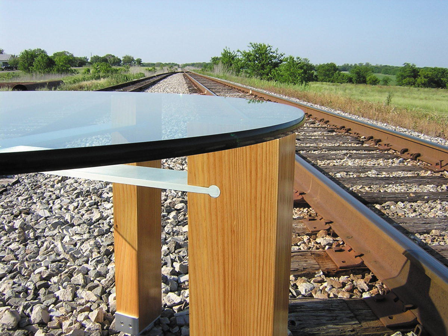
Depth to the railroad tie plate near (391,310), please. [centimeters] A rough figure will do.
138

